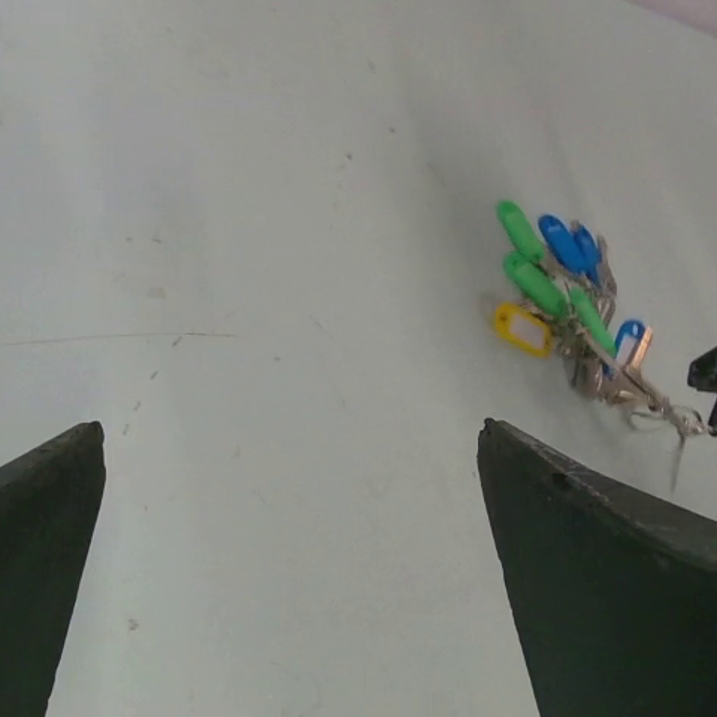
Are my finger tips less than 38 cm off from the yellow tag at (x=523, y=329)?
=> yes
